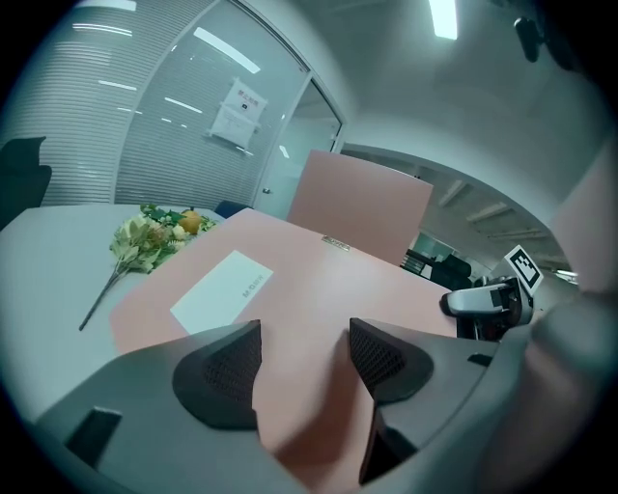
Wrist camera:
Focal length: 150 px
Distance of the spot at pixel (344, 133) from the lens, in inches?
Roughly 71.6 in from the viewpoint.
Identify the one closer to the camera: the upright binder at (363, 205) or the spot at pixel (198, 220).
The upright binder at (363, 205), by the look of it.
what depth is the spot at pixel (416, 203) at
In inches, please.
Approximately 8.0 in.
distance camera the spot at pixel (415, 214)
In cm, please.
The depth is 20.7 cm.
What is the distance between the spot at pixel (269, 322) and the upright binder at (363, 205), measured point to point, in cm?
Best guess: 23.0 cm.
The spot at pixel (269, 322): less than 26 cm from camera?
Yes
